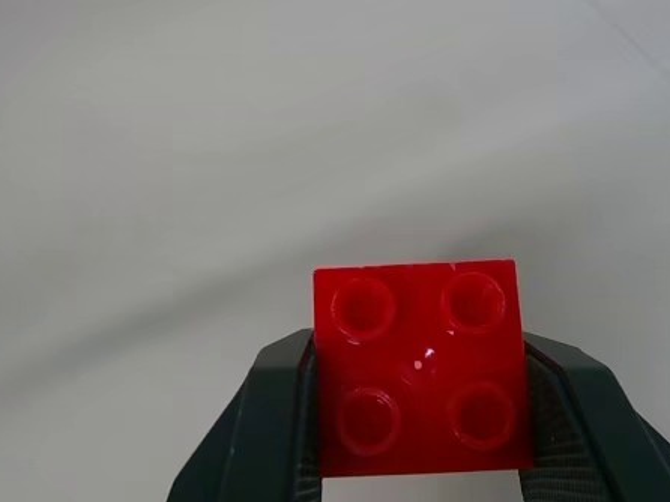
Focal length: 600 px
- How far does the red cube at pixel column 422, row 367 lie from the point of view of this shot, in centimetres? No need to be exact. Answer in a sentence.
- The red cube at pixel column 422, row 367 lies at roughly 8 cm from the camera.
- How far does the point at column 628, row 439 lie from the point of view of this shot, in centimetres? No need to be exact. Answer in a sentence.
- The point at column 628, row 439 lies at roughly 6 cm from the camera.
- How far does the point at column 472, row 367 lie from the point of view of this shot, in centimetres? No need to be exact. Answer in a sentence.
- The point at column 472, row 367 lies at roughly 8 cm from the camera.
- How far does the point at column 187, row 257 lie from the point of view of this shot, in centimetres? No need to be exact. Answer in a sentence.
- The point at column 187, row 257 lies at roughly 15 cm from the camera.
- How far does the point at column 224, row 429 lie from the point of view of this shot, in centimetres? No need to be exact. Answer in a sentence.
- The point at column 224, row 429 lies at roughly 7 cm from the camera.
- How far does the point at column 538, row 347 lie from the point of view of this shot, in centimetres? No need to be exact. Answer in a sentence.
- The point at column 538, row 347 lies at roughly 8 cm from the camera.
